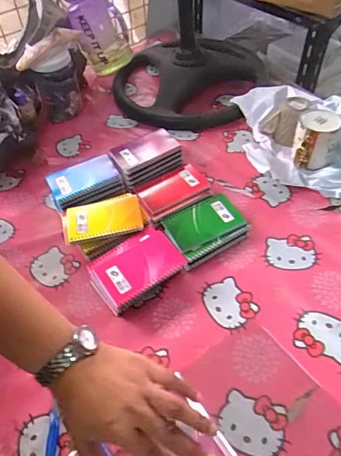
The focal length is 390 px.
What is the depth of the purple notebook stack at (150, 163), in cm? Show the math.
Edges: (118, 171), (178, 142)
True size ~ 13.9 cm
Size in pixels = sqrt((178 - 118)**2 + (171 - 142)**2) = 67 px
Distance from the camera = focal length * true size / size in pixels = 390 * 13.9 / 67 = 80.9 cm
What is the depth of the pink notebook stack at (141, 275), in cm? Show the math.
Edges: (98, 292), (174, 245)
True size ~ 14.9 cm
Size in pixels = sqrt((174 - 98)**2 + (292 - 245)**2) = 89 px
Distance from the camera = focal length * true size / size in pixels = 390 * 14.9 / 89 = 65.3 cm
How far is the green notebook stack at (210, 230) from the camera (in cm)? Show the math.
Edges: (174, 245), (236, 208)
True size ~ 13.0 cm
Size in pixels = sqrt((236 - 174)**2 + (245 - 208)**2) = 72 px
Distance from the camera = focal length * true size / size in pixels = 390 * 13.0 / 72 = 70.4 cm
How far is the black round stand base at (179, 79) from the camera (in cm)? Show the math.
Edges: (112, 80), (263, 80)
True size ~ 39.7 cm
Size in pixels = 263 - 112 = 151 px
Distance from the camera = focal length * true size / size in pixels = 390 * 39.7 / 151 = 102.5 cm
